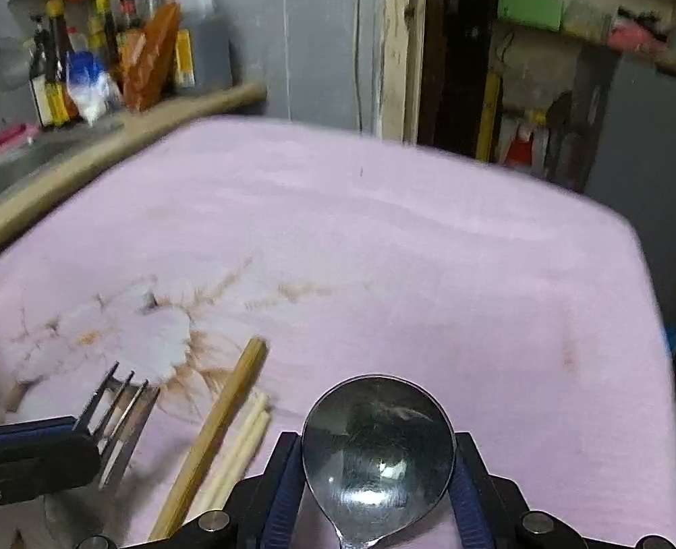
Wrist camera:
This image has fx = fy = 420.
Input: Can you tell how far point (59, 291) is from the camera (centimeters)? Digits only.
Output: 22.9
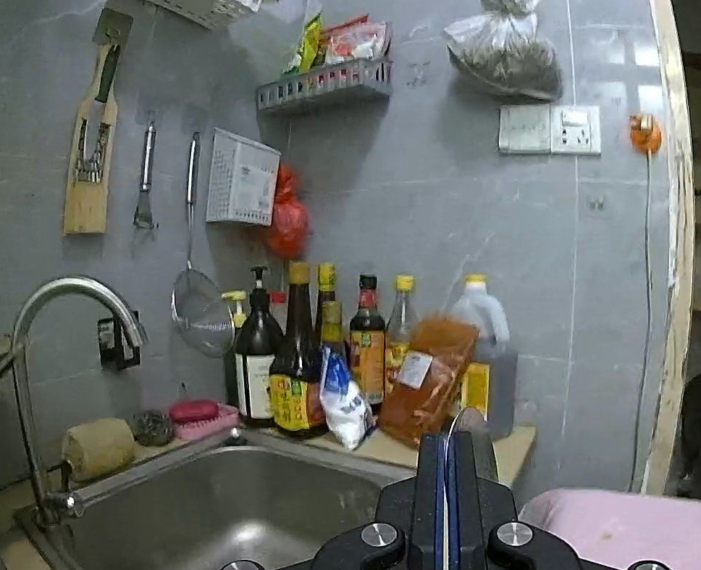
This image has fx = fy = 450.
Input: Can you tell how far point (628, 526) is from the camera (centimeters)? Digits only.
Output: 33.3
